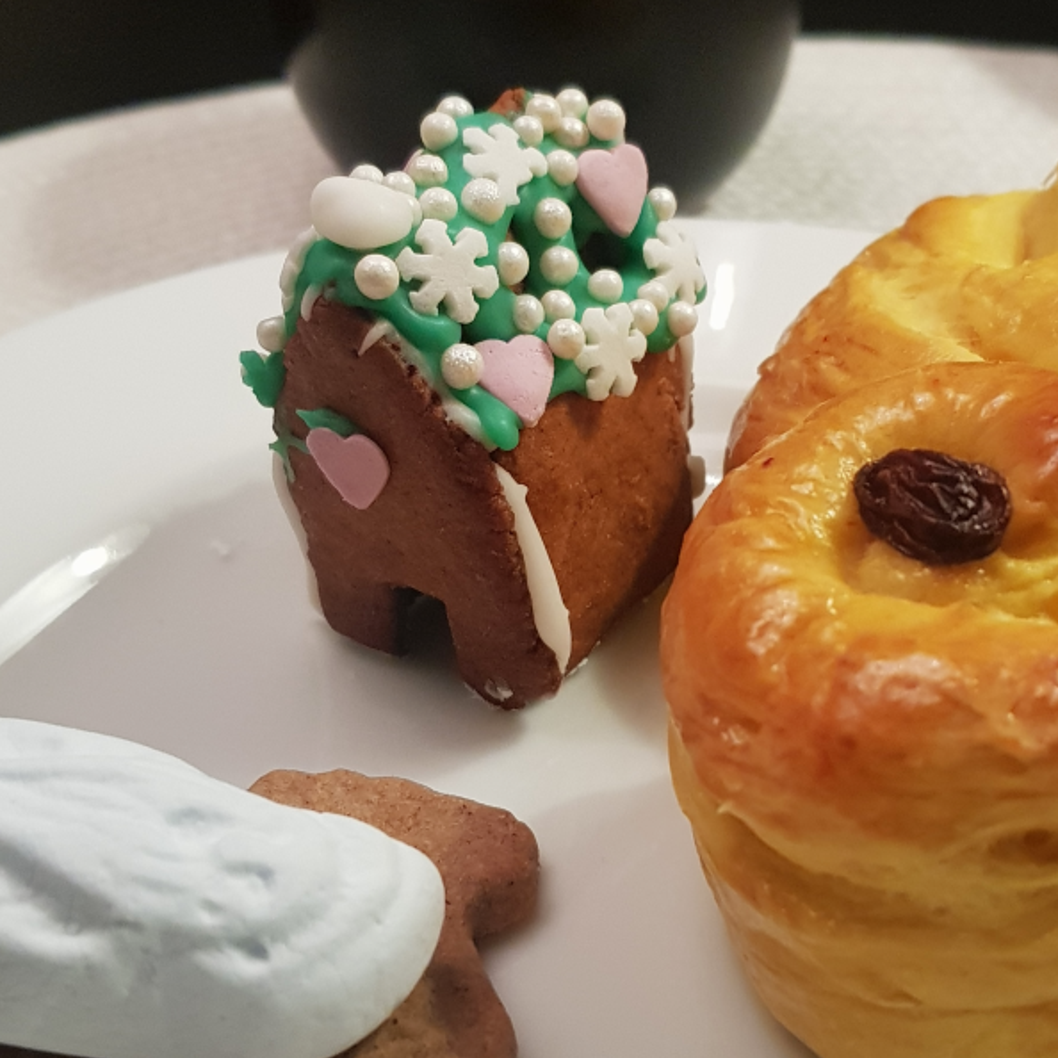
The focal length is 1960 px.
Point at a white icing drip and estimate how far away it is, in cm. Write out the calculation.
Position in the image: (538, 574)
Opposite edges: (501, 465), (565, 674)
Span in pixels = √((565 - 501)² + (674 - 465)²) = 219 px
Physical span ≈ 1.9 cm
Depth = focal length × physical span / span in pixels = 1960 × 1.9 / 219 = 17.0 cm
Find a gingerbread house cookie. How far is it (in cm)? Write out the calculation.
Position in the image: (488, 389)
Opposite edges: (472, 688), (510, 95)
Span in pixels = √((510 - 472)² + (688 - 95)²) = 594 px
Physical span ≈ 5.0 cm
Depth = focal length × physical span / span in pixels = 1960 × 5.0 / 594 = 16.5 cm
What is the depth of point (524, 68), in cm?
21.4
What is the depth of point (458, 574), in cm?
17.0
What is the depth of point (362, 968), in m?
0.14
